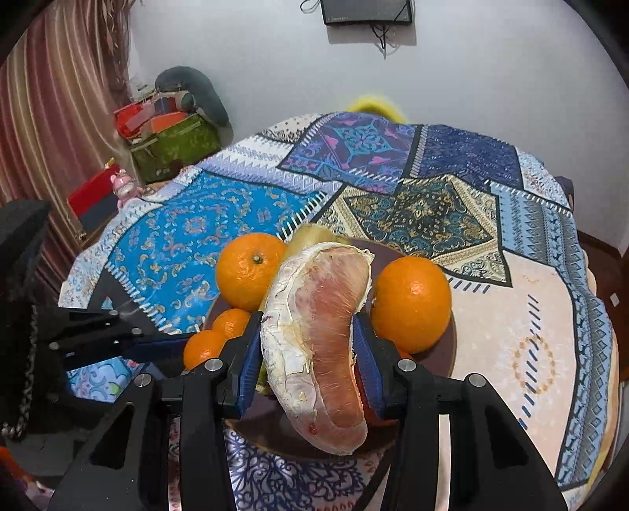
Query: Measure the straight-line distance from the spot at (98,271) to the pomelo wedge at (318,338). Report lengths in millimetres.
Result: 346 millimetres
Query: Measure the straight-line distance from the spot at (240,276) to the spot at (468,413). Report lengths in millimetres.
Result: 157 millimetres
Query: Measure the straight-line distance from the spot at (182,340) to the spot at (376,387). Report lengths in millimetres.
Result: 126 millimetres
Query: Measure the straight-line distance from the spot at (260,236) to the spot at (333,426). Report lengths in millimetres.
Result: 143 millimetres
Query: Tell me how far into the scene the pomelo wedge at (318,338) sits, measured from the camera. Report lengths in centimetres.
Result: 10.2 centimetres
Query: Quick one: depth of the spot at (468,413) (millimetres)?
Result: 51 millimetres
